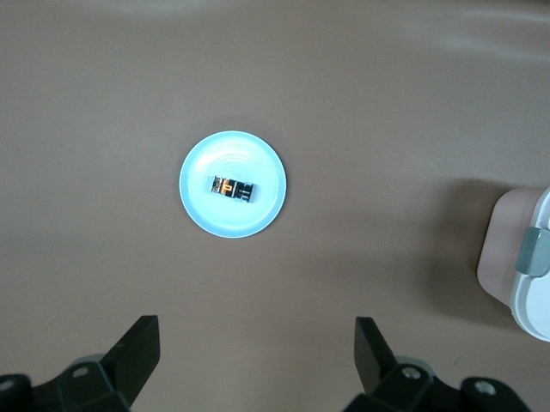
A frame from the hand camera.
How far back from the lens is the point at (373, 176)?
around 592 millimeters
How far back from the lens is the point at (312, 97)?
around 581 millimeters
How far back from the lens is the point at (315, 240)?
around 604 millimeters
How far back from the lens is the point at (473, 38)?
around 568 millimeters
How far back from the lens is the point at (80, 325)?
around 625 millimeters
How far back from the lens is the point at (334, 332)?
around 620 millimeters
